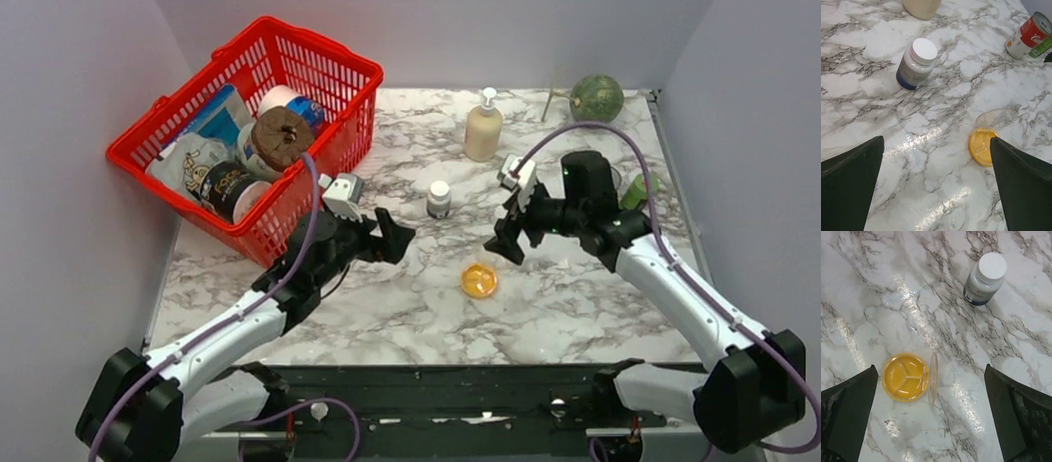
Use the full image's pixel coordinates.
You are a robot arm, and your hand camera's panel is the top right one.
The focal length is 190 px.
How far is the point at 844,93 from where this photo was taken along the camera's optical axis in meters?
0.294

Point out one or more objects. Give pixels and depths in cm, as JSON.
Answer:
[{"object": "red-labelled can", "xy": [1027, 35], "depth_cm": 44.9}, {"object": "dish", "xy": [982, 146], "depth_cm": 35.2}]

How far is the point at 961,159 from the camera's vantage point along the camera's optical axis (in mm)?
330

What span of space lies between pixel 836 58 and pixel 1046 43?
1.687 ft

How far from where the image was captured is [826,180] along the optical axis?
0.081 metres

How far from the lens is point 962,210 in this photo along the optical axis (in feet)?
0.973

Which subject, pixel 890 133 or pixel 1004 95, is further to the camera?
pixel 1004 95

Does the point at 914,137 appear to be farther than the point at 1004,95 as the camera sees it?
No

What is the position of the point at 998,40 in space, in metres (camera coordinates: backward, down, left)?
(-0.511, -0.204, -0.171)

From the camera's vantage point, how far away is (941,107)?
0.355m

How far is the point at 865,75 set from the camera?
0.319 metres

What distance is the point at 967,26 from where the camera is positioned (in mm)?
480

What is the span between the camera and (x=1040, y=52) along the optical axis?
0.529 m

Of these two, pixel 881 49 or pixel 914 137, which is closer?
pixel 914 137

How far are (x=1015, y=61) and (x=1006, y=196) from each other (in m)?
0.479

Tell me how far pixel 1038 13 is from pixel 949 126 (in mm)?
367

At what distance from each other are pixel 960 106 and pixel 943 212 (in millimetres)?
192

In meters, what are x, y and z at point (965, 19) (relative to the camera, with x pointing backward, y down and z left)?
(-0.487, -0.249, -0.074)
